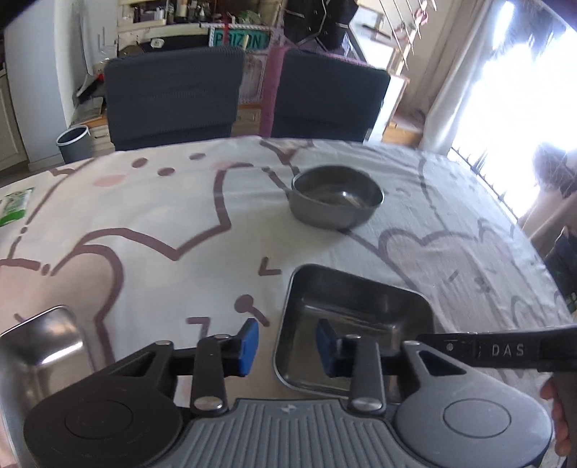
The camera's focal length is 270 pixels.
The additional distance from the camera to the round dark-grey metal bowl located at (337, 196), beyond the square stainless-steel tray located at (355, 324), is 9.4 centimeters.
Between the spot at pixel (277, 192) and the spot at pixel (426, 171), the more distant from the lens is the spot at pixel (426, 171).
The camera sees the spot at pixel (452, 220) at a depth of 40.1 centimeters.
